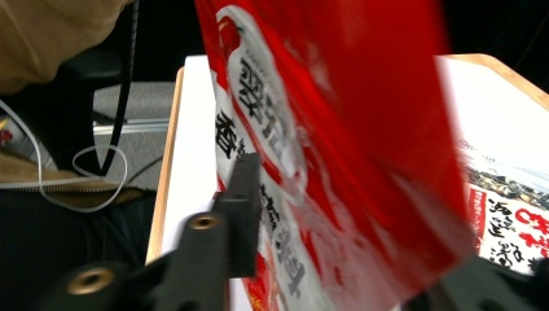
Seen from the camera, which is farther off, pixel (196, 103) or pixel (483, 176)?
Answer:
Probably pixel (196, 103).
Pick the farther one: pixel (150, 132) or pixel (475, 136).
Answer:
Pixel (150, 132), I'd say.
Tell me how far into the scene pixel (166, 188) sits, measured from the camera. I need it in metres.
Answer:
Its depth is about 0.289 metres.
